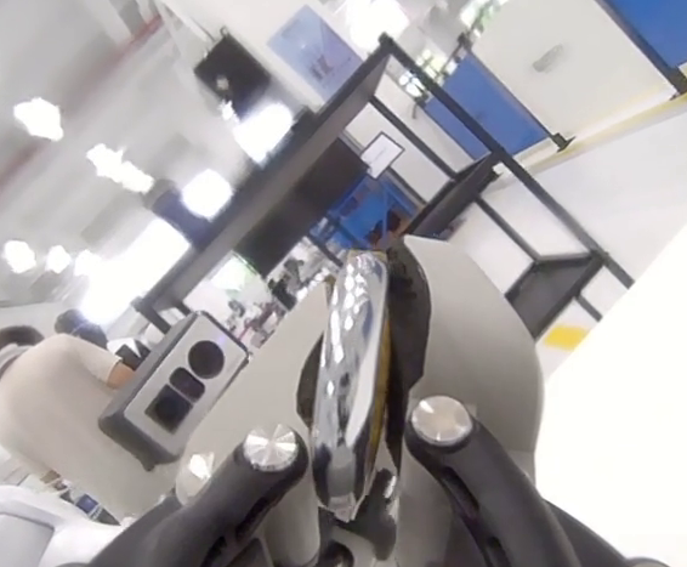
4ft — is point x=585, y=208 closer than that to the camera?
no
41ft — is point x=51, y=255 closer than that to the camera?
yes
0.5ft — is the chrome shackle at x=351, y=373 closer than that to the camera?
yes
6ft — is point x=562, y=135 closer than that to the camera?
no
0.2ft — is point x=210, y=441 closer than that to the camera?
no
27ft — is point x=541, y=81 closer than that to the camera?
yes
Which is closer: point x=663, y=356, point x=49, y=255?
point x=663, y=356
